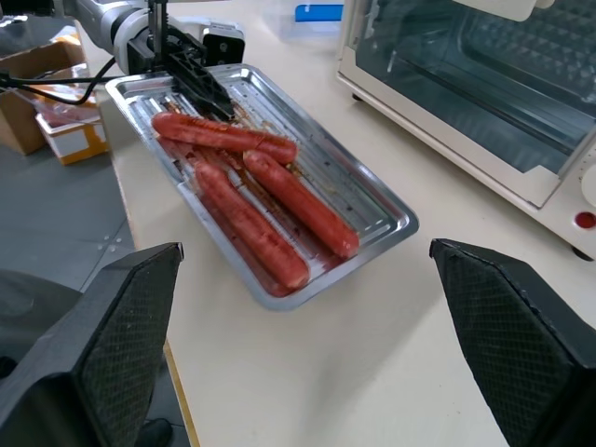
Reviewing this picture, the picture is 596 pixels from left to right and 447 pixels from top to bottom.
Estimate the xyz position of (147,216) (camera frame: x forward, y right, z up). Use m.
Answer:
(0.294, -0.117, 0.006)

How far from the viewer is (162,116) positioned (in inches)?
9.62

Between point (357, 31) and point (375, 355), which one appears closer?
point (375, 355)

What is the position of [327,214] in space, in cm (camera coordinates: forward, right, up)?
(22.1, 2.0, 0.5)

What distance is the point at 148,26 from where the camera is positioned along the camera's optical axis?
0.32 m

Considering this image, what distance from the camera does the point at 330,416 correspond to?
0.20 m

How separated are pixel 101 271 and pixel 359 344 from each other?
7.25 inches

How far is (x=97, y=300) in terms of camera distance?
0.07 metres

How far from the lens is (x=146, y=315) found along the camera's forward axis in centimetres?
7.7

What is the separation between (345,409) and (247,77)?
0.28 m

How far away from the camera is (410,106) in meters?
0.36

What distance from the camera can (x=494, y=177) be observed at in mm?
309

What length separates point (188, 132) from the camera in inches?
9.68

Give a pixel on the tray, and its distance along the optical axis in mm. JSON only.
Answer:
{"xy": [373, 209], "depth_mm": 250}

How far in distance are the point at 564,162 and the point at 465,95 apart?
122 mm

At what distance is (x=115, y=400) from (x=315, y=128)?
25.3cm

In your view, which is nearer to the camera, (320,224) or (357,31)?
(320,224)

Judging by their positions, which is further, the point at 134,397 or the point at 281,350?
the point at 281,350
